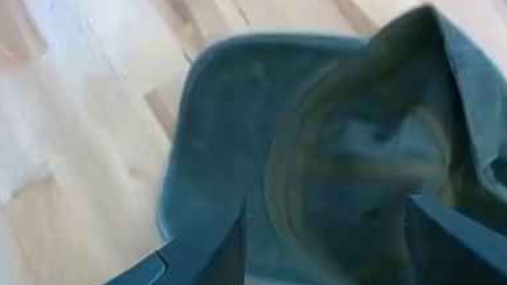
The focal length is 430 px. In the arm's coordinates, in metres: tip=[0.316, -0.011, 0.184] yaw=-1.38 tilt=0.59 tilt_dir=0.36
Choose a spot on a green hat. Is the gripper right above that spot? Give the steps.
Green hat: at (388, 162)
Where the gripper would land: (338, 235)
Error right in the image ≈ 0.030 m
Error up in the image ≈ 0.041 m
Image right, in the arm's axes = (cos(yaw), sin(yaw)) = (cos(-1.38), sin(-1.38)) = (0.190, -0.982)
Image up, in the arm's axes = (-sin(yaw), cos(yaw)) = (0.982, 0.190)
Move = error right × image right + error up × image up = 0.030 × (0.190, -0.982) + 0.041 × (0.982, 0.190) = (0.046, -0.022) m
New position = tip + move = (0.316, -0.011) + (0.046, -0.022) = (0.362, -0.033) m
Length of the move = √(0.046² + (-0.022)²) = 0.051 m
Lined up (within 0.02 m)? 0.051 ≥ 0.02, so no
